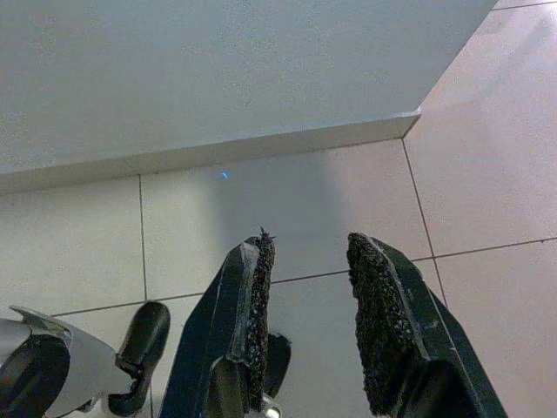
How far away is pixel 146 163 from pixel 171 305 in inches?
11.13

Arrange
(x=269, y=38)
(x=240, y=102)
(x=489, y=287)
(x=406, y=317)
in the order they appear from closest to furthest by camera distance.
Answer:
1. (x=406, y=317)
2. (x=269, y=38)
3. (x=240, y=102)
4. (x=489, y=287)

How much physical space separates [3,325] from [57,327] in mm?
51

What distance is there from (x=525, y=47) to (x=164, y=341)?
42.01 inches

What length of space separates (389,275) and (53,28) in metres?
0.456

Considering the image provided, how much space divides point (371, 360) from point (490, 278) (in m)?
0.745

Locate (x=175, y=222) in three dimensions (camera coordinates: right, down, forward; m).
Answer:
(-0.215, 0.045, 0.720)

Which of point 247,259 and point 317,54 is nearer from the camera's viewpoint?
point 247,259

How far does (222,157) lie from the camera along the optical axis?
728 mm

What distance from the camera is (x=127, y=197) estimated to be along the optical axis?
29.09 inches

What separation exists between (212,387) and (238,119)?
0.582 m

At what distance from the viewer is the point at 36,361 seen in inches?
11.81

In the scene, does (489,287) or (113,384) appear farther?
(489,287)

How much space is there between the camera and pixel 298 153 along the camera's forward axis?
78.1cm

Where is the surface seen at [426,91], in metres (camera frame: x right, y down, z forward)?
(0.263, -0.197, 0.640)

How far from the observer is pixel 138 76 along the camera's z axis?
0.470 metres

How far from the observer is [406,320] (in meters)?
0.072

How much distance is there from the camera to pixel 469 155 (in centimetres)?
78.2

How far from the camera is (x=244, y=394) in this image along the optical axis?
2.83 inches

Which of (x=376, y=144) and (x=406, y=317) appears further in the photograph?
(x=376, y=144)

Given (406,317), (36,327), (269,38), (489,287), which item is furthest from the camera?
(489,287)

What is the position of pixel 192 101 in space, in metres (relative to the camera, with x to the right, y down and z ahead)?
(-0.135, -0.152, 0.543)

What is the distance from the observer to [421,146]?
0.789 m
